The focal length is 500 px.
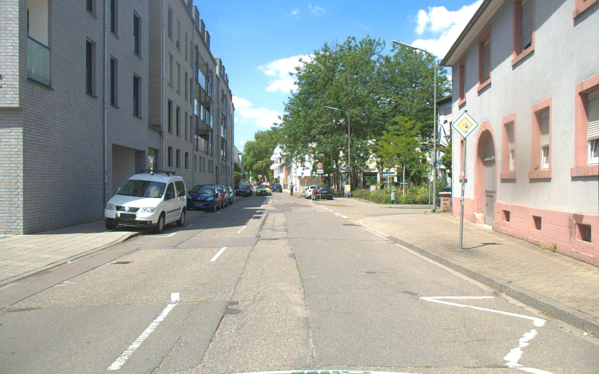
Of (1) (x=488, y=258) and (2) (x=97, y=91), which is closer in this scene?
(1) (x=488, y=258)

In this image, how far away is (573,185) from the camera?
1010cm

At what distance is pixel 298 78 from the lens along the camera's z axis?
5674cm

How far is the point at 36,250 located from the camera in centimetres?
1138

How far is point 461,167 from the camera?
21.6m

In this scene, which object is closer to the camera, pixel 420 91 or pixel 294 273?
pixel 294 273

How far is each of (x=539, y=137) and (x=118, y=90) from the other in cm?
1705

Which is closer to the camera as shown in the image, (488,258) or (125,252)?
(488,258)

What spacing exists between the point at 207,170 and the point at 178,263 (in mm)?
40618

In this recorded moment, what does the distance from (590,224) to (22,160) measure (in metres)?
13.7

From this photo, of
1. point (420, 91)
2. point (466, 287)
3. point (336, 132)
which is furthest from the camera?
point (336, 132)

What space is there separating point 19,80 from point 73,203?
191 inches

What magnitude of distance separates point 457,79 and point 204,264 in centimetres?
1610

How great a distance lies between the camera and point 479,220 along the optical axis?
18394 mm

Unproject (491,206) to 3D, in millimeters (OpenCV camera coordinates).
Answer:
(6653, 752, 17950)

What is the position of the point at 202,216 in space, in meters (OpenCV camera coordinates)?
(-5.25, 1.58, 26.11)

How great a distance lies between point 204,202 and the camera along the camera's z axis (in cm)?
2848

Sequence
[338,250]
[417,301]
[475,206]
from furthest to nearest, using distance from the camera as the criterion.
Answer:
1. [475,206]
2. [338,250]
3. [417,301]

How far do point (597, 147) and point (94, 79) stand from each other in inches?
665

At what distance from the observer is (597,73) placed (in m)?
9.12

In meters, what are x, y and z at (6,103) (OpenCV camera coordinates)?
(-7.93, -2.05, 13.40)

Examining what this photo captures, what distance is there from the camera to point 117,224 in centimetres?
1540

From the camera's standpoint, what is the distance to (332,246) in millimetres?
12704
